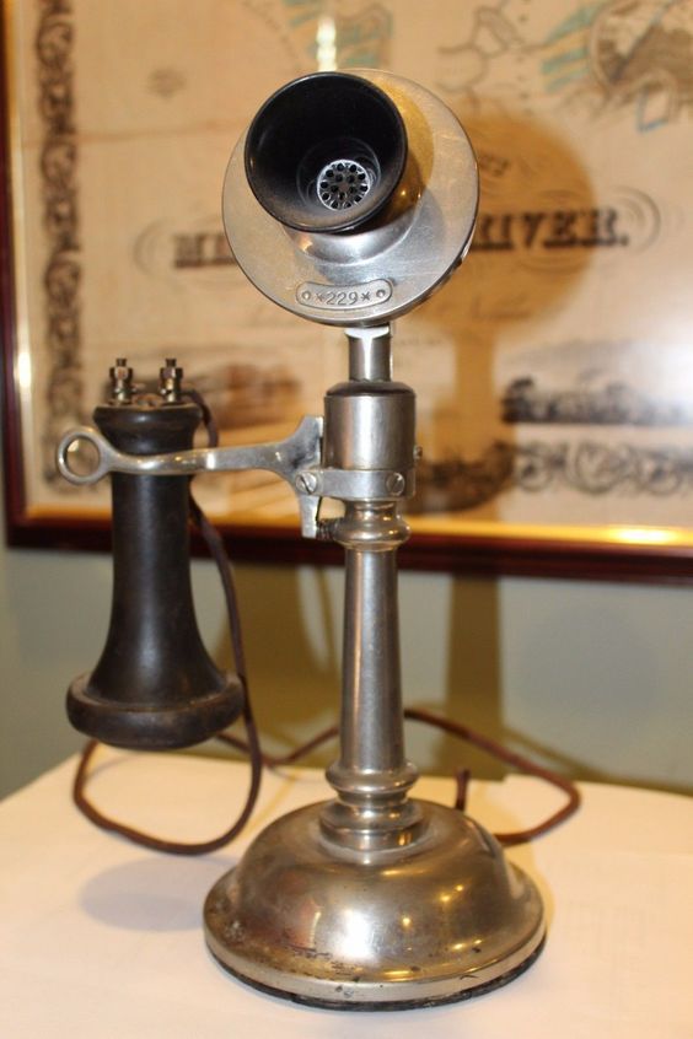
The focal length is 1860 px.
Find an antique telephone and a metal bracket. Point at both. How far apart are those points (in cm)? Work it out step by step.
Antique telephone: at (155, 682), depth: about 64.0 cm
Metal bracket: at (209, 462), depth: about 62.5 cm
Difference in the image plane: about 7.8 cm
Depth difference = 64.0 - 62.5 = 1.5 cm
Distance = sqrt(difference in the image plane^2 + depth difference^2) = sqrt(7.8^2 + 1.5^2) = 7.9 cm
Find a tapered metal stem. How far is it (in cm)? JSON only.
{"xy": [370, 601], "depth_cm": 61.6}
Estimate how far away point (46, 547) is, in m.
0.93
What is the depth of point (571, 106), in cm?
79.8
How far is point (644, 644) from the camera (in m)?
0.83
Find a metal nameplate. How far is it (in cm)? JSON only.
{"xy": [343, 295], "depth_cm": 58.7}
